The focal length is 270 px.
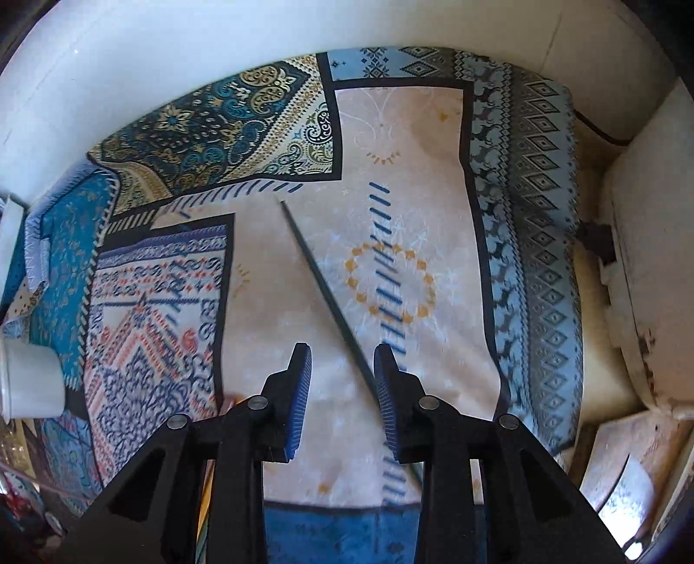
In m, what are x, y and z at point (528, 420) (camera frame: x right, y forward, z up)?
(0.110, 0.112, -0.078)

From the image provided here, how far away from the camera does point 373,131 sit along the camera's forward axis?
169mm

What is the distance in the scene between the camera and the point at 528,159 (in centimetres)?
12.3

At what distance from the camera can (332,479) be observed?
0.416ft

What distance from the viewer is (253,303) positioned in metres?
0.155

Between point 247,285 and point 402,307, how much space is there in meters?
0.093

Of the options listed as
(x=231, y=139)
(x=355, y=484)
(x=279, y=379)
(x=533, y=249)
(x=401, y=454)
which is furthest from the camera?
(x=231, y=139)

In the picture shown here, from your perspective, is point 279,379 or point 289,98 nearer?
point 279,379

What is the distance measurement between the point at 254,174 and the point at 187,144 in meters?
0.078

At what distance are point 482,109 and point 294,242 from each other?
15.7 centimetres

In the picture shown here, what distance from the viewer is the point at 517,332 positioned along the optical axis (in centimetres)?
13.8

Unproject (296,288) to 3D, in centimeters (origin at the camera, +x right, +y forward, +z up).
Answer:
(-2.5, 15.5, -0.1)

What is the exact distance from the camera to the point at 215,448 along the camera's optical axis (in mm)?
63

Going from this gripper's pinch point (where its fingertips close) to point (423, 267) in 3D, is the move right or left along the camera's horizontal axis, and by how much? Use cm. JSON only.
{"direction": "right", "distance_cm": 4.9}

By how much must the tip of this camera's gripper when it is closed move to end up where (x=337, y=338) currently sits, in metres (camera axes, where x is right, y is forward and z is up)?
(-0.002, 0.016, 0.008)

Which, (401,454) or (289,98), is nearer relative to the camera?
(401,454)

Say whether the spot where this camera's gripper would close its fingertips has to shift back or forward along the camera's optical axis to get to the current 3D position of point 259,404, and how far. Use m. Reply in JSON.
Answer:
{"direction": "back", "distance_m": 0.053}

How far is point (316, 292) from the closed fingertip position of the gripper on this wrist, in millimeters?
43

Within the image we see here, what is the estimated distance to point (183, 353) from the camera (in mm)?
152

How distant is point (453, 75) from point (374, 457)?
243 millimetres

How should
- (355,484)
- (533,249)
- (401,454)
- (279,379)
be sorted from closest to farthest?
(401,454) < (279,379) < (355,484) < (533,249)

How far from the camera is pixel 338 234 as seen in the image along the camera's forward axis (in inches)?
6.38

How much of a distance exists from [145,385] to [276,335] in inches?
4.62

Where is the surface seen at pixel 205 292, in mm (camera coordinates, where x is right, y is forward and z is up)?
(-89, 162, -4)

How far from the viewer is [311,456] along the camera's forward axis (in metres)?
0.131

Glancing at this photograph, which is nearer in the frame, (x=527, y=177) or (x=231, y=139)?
(x=527, y=177)

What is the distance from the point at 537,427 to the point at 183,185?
1.050ft
